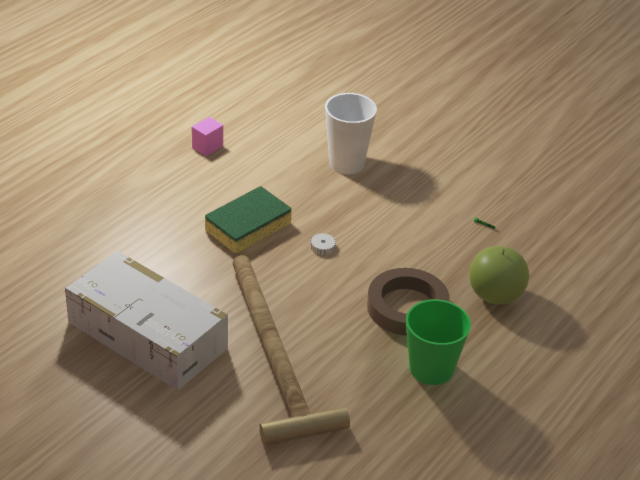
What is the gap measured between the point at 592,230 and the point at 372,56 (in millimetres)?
552

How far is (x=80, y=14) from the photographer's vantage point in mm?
2437

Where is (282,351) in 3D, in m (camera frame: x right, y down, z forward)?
(-0.049, 0.145, 1.784)

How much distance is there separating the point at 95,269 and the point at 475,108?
75.7 cm

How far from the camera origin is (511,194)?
210.0cm

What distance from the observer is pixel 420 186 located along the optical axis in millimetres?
2104

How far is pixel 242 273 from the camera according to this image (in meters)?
1.898

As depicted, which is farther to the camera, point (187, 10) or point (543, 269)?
point (187, 10)

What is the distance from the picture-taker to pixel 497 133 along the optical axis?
2.221 m

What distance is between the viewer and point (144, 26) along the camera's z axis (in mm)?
2417

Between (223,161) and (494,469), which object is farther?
(223,161)

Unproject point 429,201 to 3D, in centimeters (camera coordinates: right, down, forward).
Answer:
(16.6, -5.8, 207.7)

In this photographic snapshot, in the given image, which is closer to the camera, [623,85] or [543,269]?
[543,269]

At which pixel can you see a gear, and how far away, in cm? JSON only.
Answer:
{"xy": [323, 244], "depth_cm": 197.2}

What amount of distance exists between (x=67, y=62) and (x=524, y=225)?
32.73 inches

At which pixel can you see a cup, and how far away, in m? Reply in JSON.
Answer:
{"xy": [349, 131], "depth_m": 2.054}

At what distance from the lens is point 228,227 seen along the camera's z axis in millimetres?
1962

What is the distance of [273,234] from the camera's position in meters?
2.001

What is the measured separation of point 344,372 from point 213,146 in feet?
1.675
